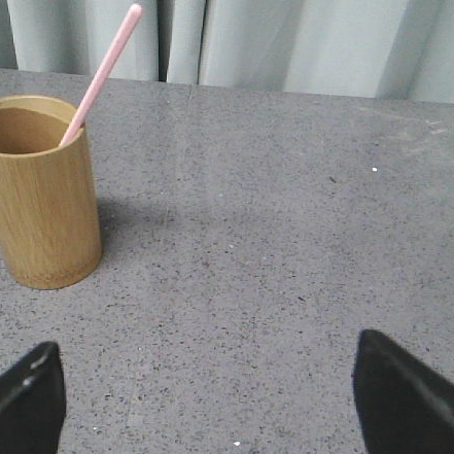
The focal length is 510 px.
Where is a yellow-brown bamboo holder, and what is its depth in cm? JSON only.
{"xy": [36, 184], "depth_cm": 33.2}
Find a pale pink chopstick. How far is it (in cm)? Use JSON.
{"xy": [81, 112], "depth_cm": 33.8}
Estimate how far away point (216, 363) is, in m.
0.366
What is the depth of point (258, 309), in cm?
40.5
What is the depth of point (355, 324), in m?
0.400
